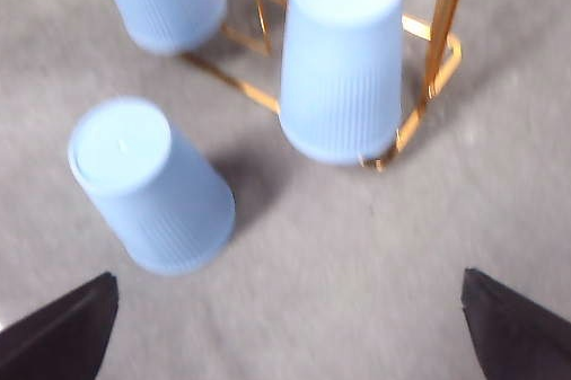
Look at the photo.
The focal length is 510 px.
[request] From the wrist cam's point of view, where is the rack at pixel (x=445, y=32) relative to the gripper's aim, horizontally and vertically? Answer in a sentence.
[reply] Before approaching the rack, the arm must first move 9.3 centimeters to the right and 3.6 centimeters up.
[request] I need to know whether the table cup is less than 9 centimeters from the hand's fingertips. Yes or no?
[reply] No.
[request] how far is the rack in front of gripper along the direction its pointing
Answer in a sentence.
[reply] Projected onto the approach axis, the distance from the fingertips to the rack comes to 21.3 centimeters.
